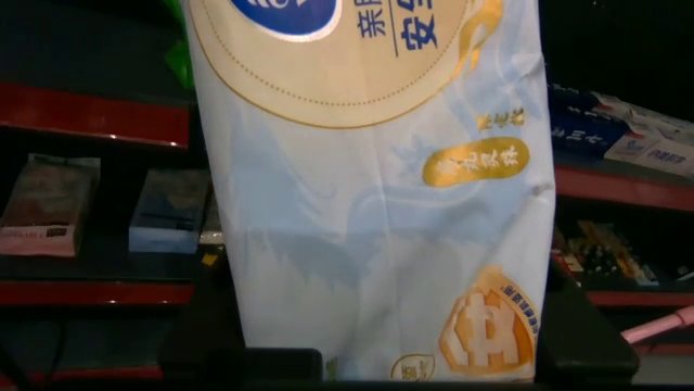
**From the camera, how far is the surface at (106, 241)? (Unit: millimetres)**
674

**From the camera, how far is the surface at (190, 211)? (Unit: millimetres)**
721

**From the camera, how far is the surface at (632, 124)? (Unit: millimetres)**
534

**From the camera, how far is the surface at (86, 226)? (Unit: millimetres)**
673

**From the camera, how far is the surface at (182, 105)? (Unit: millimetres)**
364

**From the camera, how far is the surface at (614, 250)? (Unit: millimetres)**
1065

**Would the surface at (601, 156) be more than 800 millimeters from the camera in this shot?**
No.

